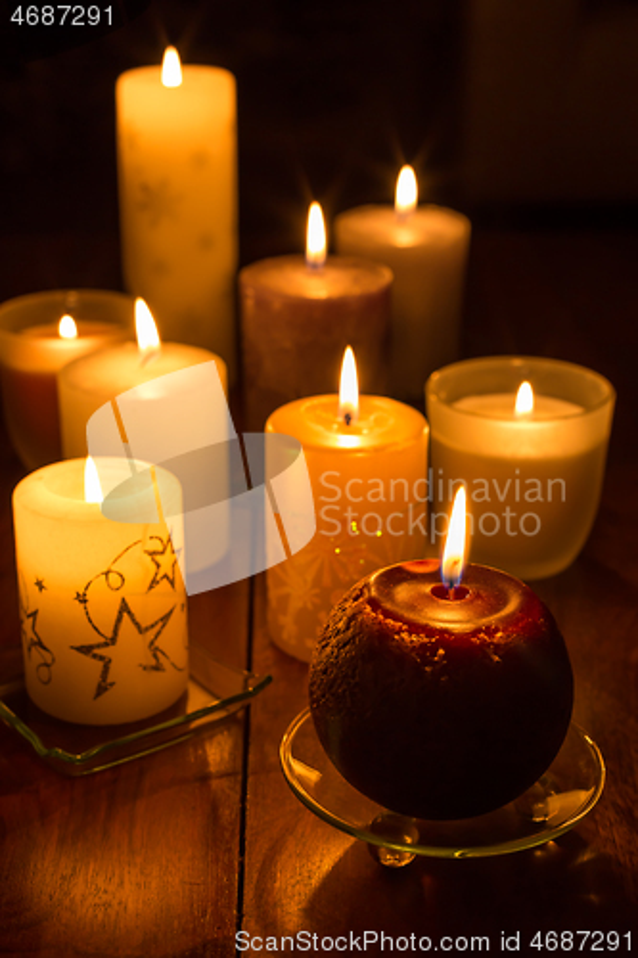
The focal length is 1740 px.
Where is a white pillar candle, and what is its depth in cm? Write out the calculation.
Position in the image: (179, 200)
Endpoints: (159, 69), (232, 376)
Span in pixels = sqrt((232 - 159)**2 + (376 - 69)**2) = 316 px
Real span ~ 18.3 cm
Depth = focal length * real span / span in pixels = 1740 * 18.3 / 316 = 100.8 cm
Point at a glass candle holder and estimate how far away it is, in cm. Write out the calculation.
Position in the image: (520, 458)
Endpoints: (506, 357), (533, 577)
Span in pixels = sqrt((533 - 506)**2 + (577 - 357)**2) = 222 px
Real span ~ 10.5 cm
Depth = focal length * real span / span in pixels = 1740 * 10.5 / 222 = 82.3 cm
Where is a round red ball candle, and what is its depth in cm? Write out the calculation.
Position in the image: (441, 690)
Endpoints: (313, 663), (569, 717)
Span in pixels = sqrt((569 - 313)**2 + (717 - 663)**2) = 262 px
Real span ~ 9.3 cm
Depth = focal length * real span / span in pixels = 1740 * 9.3 / 262 = 61.8 cm
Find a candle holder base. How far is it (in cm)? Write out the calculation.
Position in the image: (445, 836)
Endpoints: (296, 794), (591, 809)
Span in pixels = sqrt((591 - 296)**2 + (809 - 794)**2) = 295 px
Real span ~ 10.8 cm
Depth = focal length * real span / span in pixels = 1740 * 10.8 / 295 = 63.7 cm
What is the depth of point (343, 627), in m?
0.63
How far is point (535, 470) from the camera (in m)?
0.81
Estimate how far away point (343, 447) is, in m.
0.74
